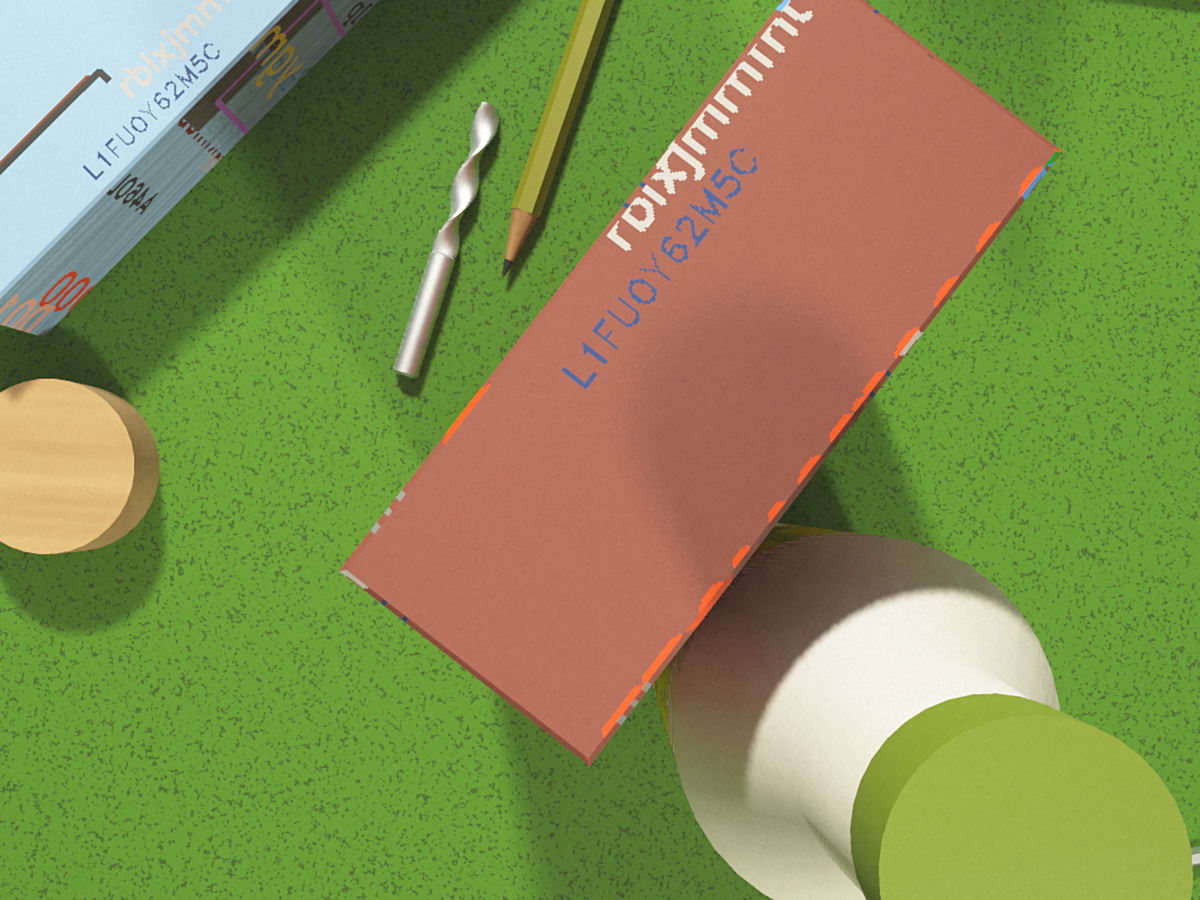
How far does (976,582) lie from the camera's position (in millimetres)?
236

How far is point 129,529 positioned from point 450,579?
0.668 ft

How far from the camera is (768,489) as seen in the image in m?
0.199

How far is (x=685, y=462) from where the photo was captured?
19.9 centimetres

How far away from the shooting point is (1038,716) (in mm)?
149

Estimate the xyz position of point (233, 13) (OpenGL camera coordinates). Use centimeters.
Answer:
(-8.1, 9.6, -34.4)

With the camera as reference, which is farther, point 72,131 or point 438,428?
point 438,428

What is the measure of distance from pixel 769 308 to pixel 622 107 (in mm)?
196

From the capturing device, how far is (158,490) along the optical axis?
381 mm

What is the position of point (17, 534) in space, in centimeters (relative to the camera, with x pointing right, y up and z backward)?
(-13.4, -1.9, -35.9)

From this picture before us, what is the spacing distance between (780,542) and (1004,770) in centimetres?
12.2

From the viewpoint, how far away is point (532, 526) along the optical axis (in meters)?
0.199

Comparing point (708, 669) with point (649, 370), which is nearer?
point (649, 370)

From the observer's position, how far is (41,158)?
0.343 m

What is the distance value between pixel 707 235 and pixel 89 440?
20.9 centimetres

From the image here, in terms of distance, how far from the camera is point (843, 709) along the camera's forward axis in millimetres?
191

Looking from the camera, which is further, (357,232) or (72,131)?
(357,232)
